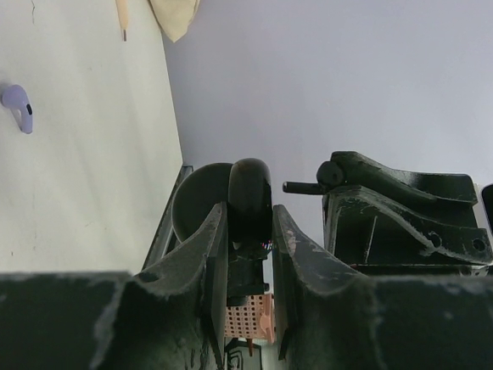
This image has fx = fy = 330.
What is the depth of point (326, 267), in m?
0.078
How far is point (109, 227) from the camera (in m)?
0.342
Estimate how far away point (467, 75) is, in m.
0.682
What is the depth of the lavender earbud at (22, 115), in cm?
20.7
